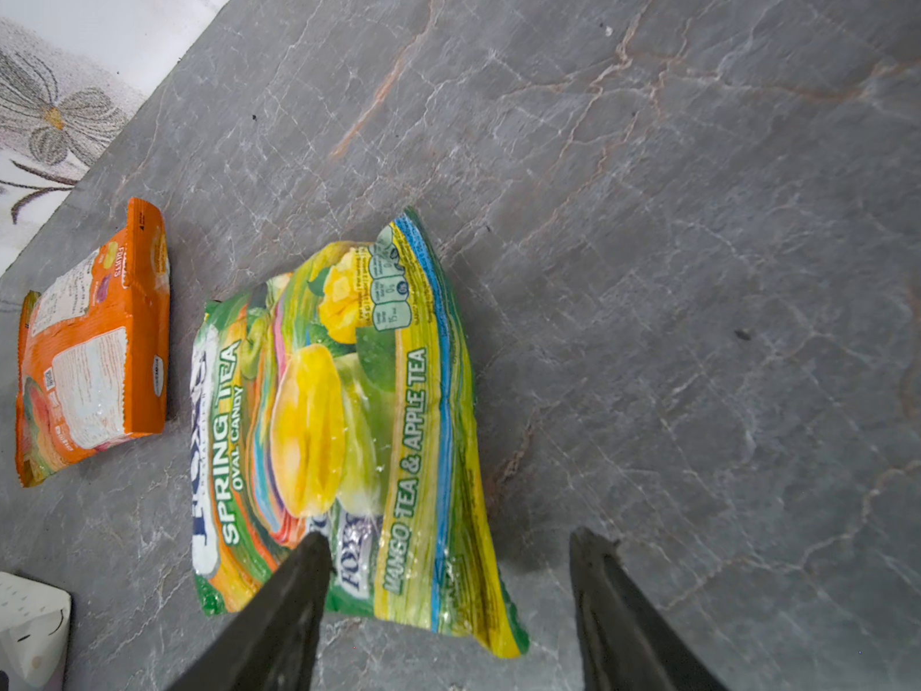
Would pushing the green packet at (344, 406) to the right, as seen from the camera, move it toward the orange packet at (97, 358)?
no
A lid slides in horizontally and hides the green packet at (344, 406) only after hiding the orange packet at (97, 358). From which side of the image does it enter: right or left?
left
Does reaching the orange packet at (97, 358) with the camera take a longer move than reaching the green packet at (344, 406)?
yes
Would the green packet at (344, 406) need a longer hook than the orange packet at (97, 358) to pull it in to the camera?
no
